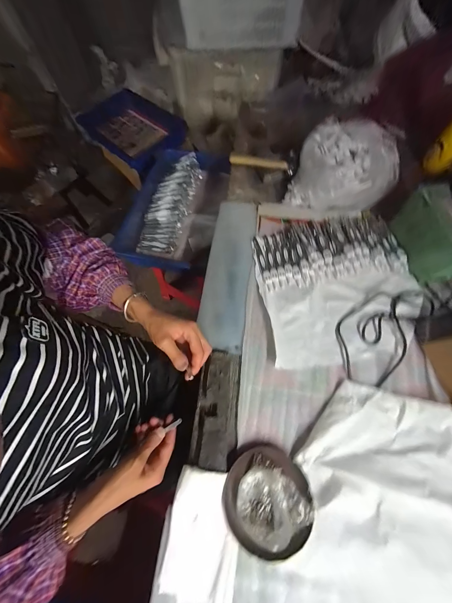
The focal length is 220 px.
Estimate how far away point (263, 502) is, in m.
0.267
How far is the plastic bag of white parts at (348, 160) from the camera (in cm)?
46.6
